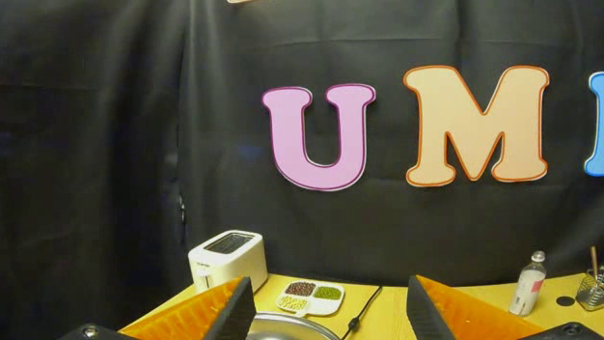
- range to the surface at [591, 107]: 47.5 centimetres.
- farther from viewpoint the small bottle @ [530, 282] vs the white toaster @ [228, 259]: The white toaster.
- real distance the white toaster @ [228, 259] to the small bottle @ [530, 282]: 68.0 centimetres.
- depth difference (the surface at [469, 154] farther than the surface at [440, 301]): 50.5 centimetres.
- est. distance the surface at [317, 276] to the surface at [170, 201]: 55.4 centimetres.
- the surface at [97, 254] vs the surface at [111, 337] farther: The surface at [97, 254].
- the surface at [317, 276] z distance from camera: 83.0 centimetres.
